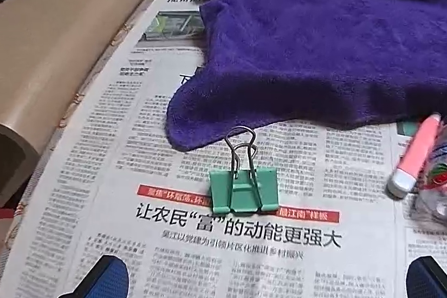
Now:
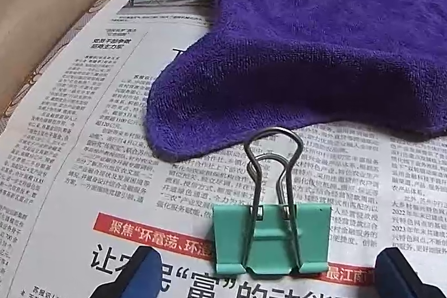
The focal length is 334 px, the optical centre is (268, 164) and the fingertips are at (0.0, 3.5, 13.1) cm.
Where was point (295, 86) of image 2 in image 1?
[260, 99]
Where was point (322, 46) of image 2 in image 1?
[274, 73]
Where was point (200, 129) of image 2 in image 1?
[201, 130]
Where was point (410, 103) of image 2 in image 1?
[337, 104]
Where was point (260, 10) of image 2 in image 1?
[240, 44]
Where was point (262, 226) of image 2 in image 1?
[237, 183]
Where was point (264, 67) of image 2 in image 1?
[240, 89]
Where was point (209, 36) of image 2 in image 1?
[203, 69]
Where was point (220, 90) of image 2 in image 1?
[213, 105]
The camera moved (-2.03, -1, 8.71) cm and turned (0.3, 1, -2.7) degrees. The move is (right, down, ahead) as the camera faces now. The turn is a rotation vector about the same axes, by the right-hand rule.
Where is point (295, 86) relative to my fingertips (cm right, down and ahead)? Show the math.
Same point in image 1: (260, 99)
Lens distortion: small
Without the rotation = (260, 99) rotated by (-0.3, -1, 2.7) degrees = (257, 100)
Shift in x = 257 - 295 = -38 px
Pixels from centre = 257 - 268 = -11 px
Depth = (focal length * move right - pixels from centre * move ahead) / shift = (334 * (-2.03) - (-11) * 8.71) / (-38) = (-678.02 - (-95.81)) / (-38) = -582.21 / (-38) = 15.3 cm
Right of the camera = (x - centre x) * depth / focal length = (295 - 268) * 15.3 / 334 = 1.2 cm
Down from the camera = (y - centre y) * depth / focal length = (86 - 164) * 15.3 / 334 = -3.6 cm
From the fingertips = (right, down, depth) - fingertips = (1.2, -3.6, 15.3) - (0.0, 3.5, 13.1) = (1.2, -7.1, 2.2) cm
Between the fingers? no
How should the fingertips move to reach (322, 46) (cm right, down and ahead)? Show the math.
Same point in image 1: (274, 73)
Lens distortion: small
Without the rotation = (274, 73) rotated by (-0.3, -1, 2.7) degrees = (272, 75)
Shift in x = 272 - 322 = -50 px
Pixels from centre = 272 - 268 = 4 px
Depth = (focal length * move right - pixels from centre * move ahead) / shift = (334 * (-2.03) - 4 * 8.71) / (-50) = (-678.02 - 34.84) / (-50) = -712.86 / (-50) = 14.3 cm
Right of the camera: about 2.4 cm
Down from the camera: about -5.3 cm
From the fingertips = (right, down, depth) - fingertips = (2.4, -5.3, 14.3) - (0.0, 3.5, 13.1) = (2.4, -8.8, 1.2) cm
Between the fingers? no
